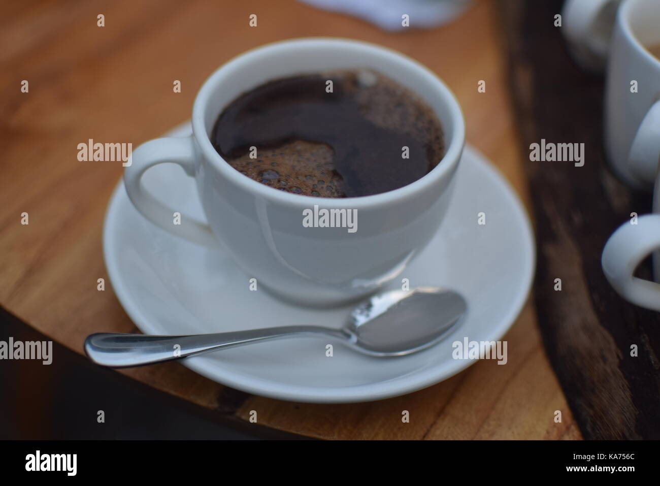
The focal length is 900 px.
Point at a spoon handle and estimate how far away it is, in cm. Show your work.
Pixel: (180, 345)
Edges: (88, 353), (341, 331)
Size in pixels = √((341 - 88)² + (353 - 331)²) = 254 px
Actual size ≈ 8.2 cm
Distance = focal length · actual size / size in pixels = 900 · 8.2 / 254 = 29.1 cm
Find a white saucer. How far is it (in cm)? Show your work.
Pixel: (301, 362)
Edges: (119, 299), (528, 286)
Size in pixels = √((528 - 119)² + (299 - 286)²) = 409 px
Actual size ≈ 15.0 cm
Distance = focal length · actual size / size in pixels = 900 · 15.0 / 409 = 33.0 cm
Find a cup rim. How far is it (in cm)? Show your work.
Pixel: (330, 201)
Edges: (192, 122), (463, 142)
Size in pixels = √((463 - 192)² + (142 - 122)²) = 272 px
Actual size ≈ 9.1 cm
Distance = focal length · actual size / size in pixels = 900 · 9.1 / 272 = 30.1 cm
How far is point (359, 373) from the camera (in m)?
0.308
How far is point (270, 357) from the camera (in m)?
0.311
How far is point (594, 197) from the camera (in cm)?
37.0
